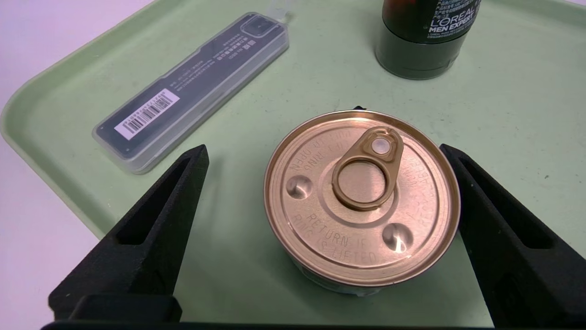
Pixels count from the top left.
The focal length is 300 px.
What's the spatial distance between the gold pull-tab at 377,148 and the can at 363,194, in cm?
The gold pull-tab at 377,148 and the can at 363,194 sit about 1.9 cm from each other.
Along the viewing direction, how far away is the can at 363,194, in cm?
Looking through the camera, the can at 363,194 is about 10.2 cm away.
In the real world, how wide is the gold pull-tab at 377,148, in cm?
The gold pull-tab at 377,148 has a width of 2.1 cm.
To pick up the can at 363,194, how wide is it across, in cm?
The true width of the can at 363,194 is 6.5 cm.
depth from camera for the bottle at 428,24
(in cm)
The bottle at 428,24 lies at roughly 14.1 cm from the camera.
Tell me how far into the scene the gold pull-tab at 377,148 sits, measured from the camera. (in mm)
The gold pull-tab at 377,148 is at a depth of 110 mm.
